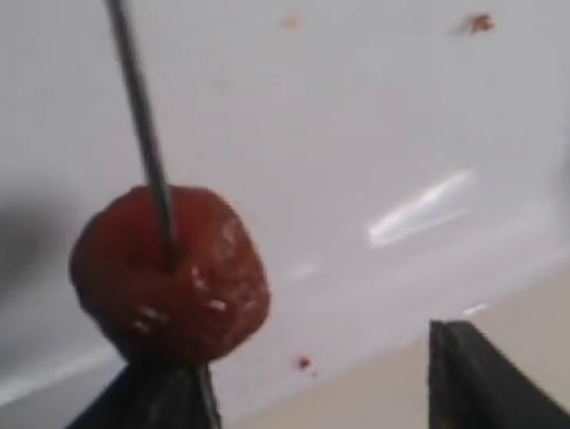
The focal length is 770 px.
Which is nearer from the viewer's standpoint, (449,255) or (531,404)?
(531,404)

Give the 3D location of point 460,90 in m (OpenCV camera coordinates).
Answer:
(0.033, -0.023, 0.144)

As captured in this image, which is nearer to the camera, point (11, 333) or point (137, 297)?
point (137, 297)

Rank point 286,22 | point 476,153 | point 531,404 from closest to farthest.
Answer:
point 531,404
point 286,22
point 476,153

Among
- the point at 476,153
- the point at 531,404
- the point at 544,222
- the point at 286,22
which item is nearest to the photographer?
the point at 531,404

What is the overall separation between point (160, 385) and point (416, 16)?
74mm

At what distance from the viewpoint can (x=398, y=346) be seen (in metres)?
0.18

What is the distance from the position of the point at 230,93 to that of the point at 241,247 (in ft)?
0.10

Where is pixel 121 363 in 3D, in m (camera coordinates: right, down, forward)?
(-0.029, 0.027, 0.142)

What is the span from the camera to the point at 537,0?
5.52 inches

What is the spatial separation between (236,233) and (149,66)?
1.17 inches

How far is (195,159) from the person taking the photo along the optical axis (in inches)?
4.91

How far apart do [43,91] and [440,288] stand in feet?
0.32

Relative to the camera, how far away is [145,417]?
9.0 centimetres

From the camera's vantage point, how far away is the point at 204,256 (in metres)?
0.10

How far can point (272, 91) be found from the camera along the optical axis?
0.12 m

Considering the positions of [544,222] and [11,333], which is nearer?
[11,333]

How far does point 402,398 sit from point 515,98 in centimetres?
8.4

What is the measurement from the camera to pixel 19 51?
0.10 m

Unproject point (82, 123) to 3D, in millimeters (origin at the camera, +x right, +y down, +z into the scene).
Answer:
(-29, -13, 112)

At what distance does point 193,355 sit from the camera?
99 millimetres

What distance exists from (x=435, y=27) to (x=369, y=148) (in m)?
0.03

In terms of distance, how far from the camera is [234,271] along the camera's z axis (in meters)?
0.10
